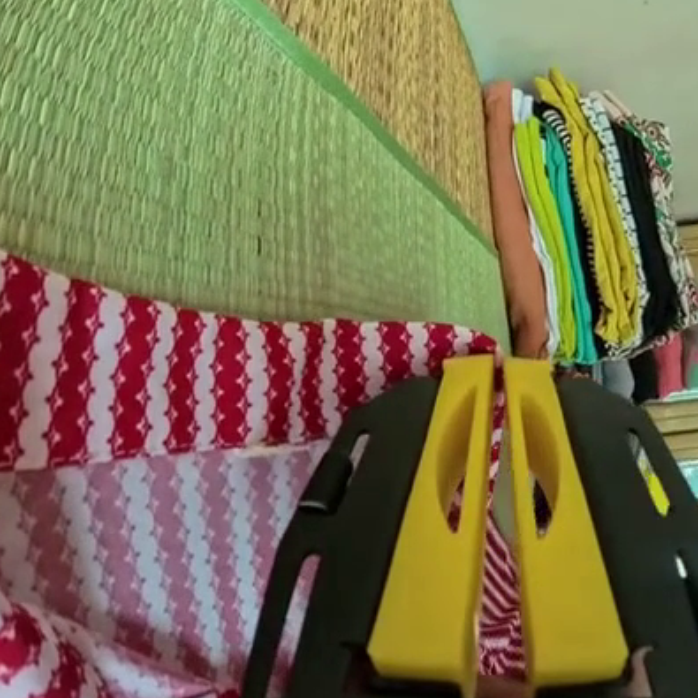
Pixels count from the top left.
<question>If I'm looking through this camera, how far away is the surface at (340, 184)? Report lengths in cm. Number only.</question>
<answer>26.7</answer>
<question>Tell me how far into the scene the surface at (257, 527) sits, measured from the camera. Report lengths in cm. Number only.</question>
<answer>17.2</answer>
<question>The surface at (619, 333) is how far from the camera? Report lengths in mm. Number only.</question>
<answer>603</answer>
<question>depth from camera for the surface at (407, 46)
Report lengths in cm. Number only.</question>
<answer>38.7</answer>
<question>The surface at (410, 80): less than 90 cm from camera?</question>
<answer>yes</answer>
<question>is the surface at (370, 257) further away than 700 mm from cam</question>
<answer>no</answer>
